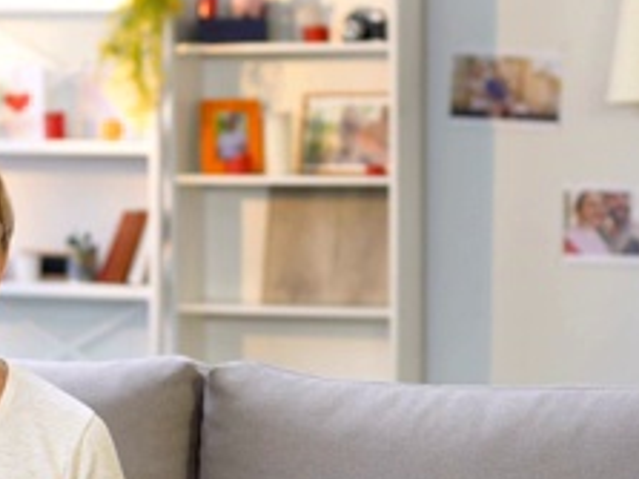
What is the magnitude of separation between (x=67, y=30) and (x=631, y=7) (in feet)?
5.29

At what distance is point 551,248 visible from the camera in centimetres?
662

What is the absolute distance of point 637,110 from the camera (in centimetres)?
653

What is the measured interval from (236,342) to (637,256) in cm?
112

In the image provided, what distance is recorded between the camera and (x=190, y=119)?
668 centimetres

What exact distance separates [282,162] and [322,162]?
0.11 meters

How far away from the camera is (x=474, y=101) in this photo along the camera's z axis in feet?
21.7

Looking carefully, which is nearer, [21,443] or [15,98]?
[21,443]

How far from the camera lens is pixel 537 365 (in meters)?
6.65

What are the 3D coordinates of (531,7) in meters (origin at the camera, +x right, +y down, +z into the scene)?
(0.56, -0.61, 6.58)

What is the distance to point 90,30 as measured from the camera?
6.85 meters

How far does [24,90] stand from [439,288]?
1.28 meters

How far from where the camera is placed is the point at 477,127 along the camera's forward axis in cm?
664

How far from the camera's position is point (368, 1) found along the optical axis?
21.6 ft

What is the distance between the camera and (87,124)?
6.85m

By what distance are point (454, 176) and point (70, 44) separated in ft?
3.73

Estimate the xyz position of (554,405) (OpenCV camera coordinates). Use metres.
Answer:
(0.28, 0.20, 3.01)

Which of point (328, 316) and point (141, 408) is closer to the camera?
point (141, 408)

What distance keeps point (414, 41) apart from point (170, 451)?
3619 mm

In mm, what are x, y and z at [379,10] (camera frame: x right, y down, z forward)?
(157, -600, 6522)
